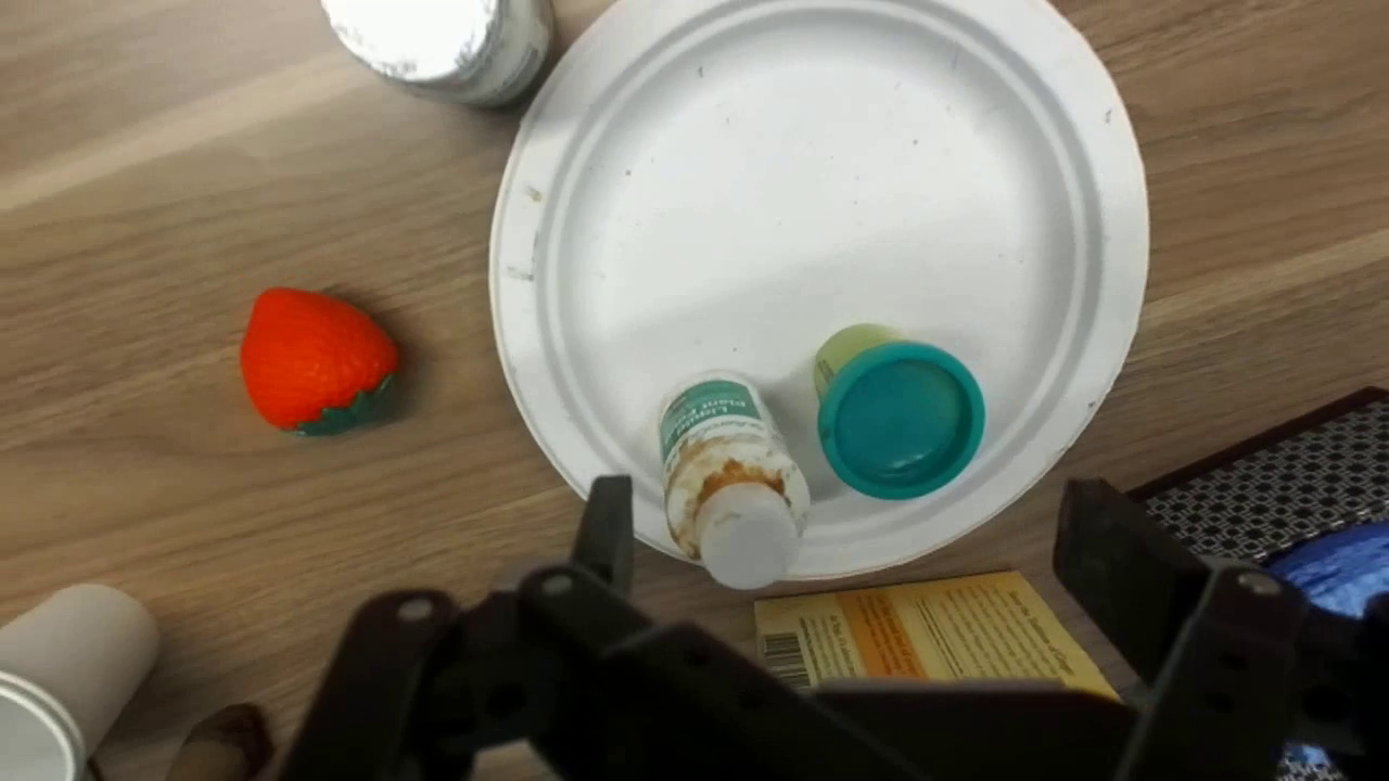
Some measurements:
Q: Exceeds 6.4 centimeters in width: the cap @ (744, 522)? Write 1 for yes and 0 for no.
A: 0
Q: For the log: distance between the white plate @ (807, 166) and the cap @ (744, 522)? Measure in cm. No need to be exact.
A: 13 centimeters.
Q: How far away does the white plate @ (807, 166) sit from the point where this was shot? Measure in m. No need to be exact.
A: 0.27 meters.
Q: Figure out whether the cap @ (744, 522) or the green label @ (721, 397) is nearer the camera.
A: The cap.
